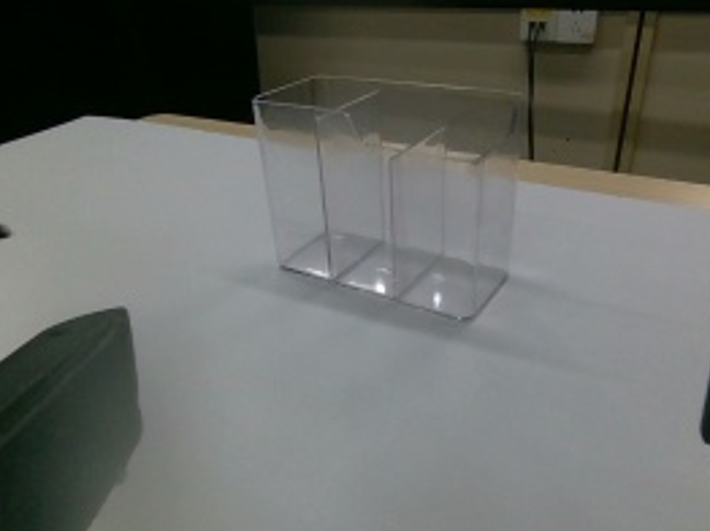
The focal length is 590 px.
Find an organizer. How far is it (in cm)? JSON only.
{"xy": [383, 196], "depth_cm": 28.5}
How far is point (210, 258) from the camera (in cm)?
37.1
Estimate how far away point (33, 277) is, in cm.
36.1
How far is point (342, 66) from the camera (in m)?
1.68
